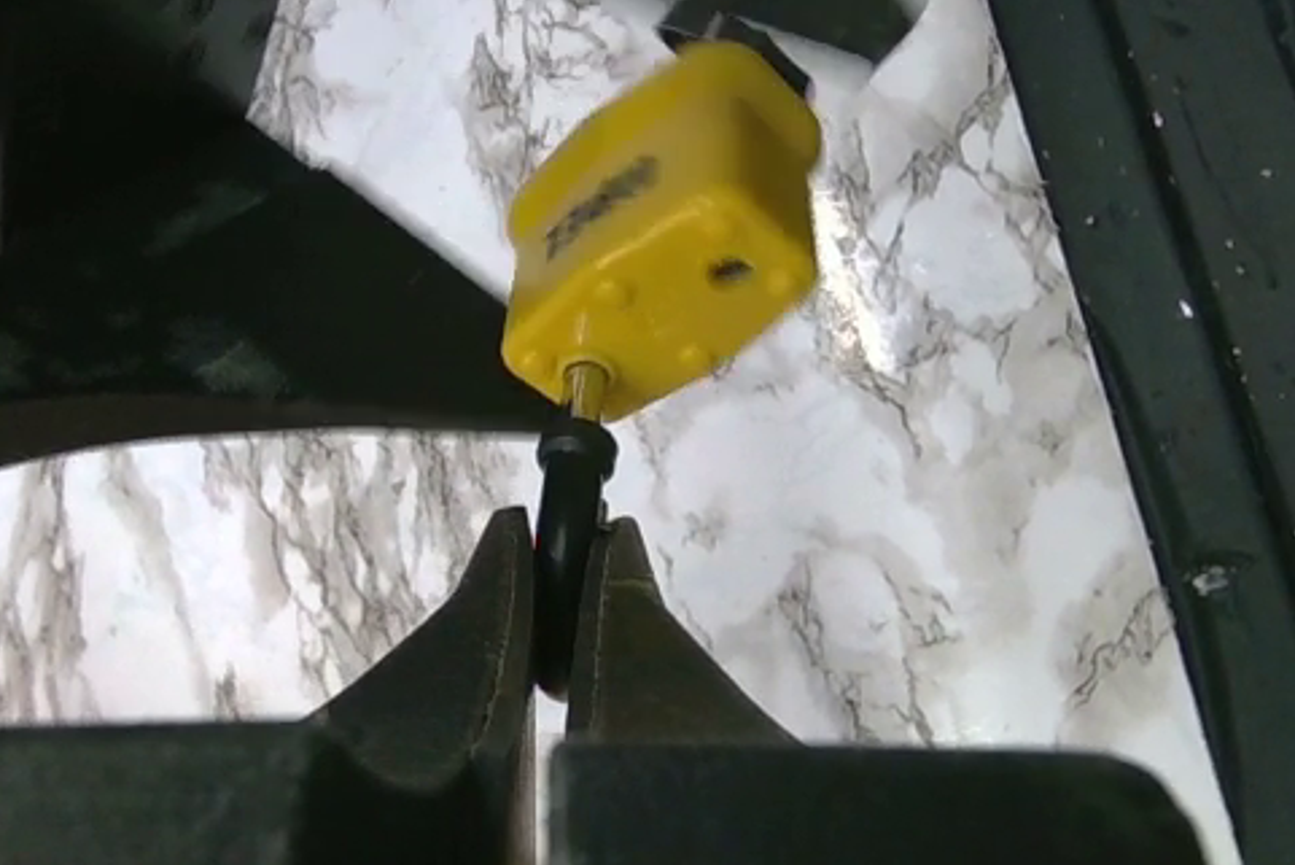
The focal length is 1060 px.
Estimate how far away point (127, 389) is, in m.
0.139
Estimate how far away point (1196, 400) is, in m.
0.322
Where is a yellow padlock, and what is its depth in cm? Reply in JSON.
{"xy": [660, 235], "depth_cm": 12.9}
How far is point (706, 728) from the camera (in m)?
0.079
